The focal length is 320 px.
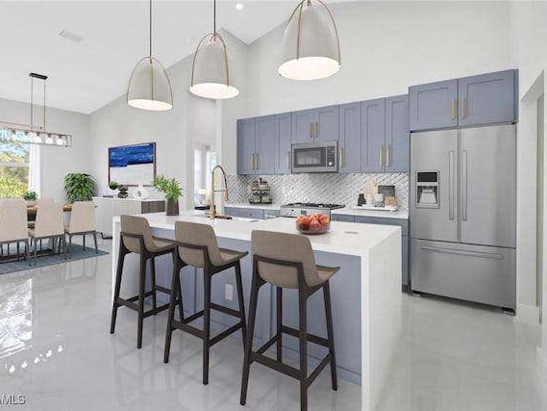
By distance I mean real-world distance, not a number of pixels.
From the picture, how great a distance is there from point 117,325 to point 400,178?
12.2 feet

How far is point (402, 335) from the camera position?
105 inches

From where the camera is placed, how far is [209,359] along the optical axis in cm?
215

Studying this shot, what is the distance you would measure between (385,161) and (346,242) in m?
2.63

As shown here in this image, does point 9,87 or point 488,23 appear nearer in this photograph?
point 488,23

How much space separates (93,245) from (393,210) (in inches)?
220

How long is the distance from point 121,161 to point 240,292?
20.5 ft

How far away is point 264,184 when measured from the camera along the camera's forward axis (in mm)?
5424

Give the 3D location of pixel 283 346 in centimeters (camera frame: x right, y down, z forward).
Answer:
(7, 102, 232)

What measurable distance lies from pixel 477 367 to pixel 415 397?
0.64m

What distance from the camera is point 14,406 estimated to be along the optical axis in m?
1.76

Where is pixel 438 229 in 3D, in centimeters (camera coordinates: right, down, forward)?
(178, 26, 348)

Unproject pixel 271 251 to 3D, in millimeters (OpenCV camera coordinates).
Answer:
(-11, 242, 1674)

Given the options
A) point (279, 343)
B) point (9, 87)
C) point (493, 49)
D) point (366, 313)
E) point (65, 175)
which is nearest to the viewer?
point (366, 313)

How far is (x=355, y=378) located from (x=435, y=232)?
2.08 meters

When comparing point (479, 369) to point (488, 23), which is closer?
point (479, 369)

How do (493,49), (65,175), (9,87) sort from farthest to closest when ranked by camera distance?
(65,175) > (9,87) > (493,49)

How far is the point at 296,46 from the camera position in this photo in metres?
1.85

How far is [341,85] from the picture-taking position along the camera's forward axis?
4.75 m

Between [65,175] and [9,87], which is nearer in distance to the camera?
[9,87]

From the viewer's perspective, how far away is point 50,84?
617cm

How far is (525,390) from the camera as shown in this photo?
76.9 inches

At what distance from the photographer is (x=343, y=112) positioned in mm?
4441
